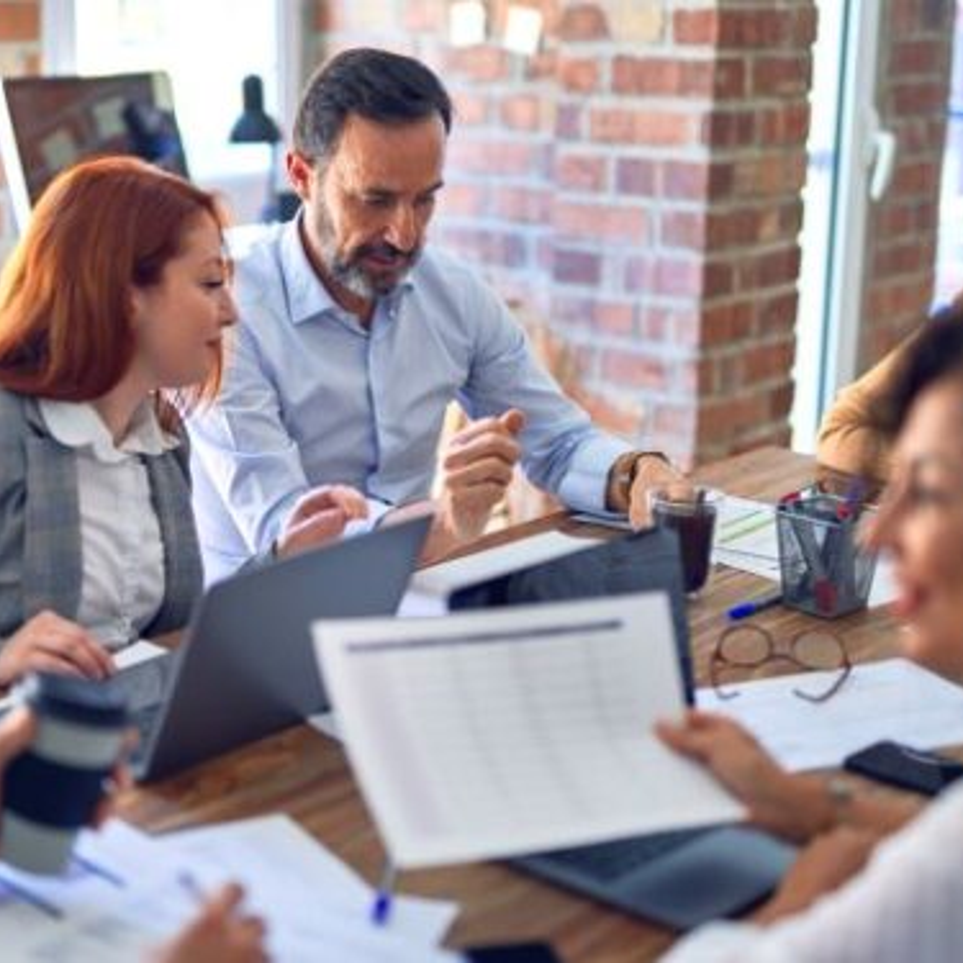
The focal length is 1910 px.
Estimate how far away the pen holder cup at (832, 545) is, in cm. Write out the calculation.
Edges: (826, 493), (826, 618)
Actual size across the line of sight ≈ 13.1 cm
Size in pixels = 618 − 493 = 125 px
Distance = focal length × actual size ÷ size in pixels = 1910 × 13.1 ÷ 125 = 200.2 cm
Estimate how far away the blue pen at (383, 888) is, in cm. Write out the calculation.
Edges: (393, 864), (376, 925)
Actual size across the line of sight ≈ 4.4 cm
Size in pixels = √((393 − 376)² + (925 − 864)²) = 63 px
Distance = focal length × actual size ÷ size in pixels = 1910 × 4.4 ÷ 63 = 133.4 cm
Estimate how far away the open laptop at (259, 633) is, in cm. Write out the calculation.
Edges: (124, 678), (420, 557)
Actual size across the line of sight ≈ 25.8 cm
Size in pixels = √((420 − 124)² + (678 − 557)²) = 320 px
Distance = focal length × actual size ÷ size in pixels = 1910 × 25.8 ÷ 320 = 154.0 cm
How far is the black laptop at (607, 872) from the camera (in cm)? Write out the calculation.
Edges: (554, 556), (680, 931)
Actual size across the line of sight ≈ 29.2 cm
Size in pixels = √((680 − 554)² + (931 − 556)²) = 396 px
Distance = focal length × actual size ÷ size in pixels = 1910 × 29.2 ÷ 396 = 140.8 cm
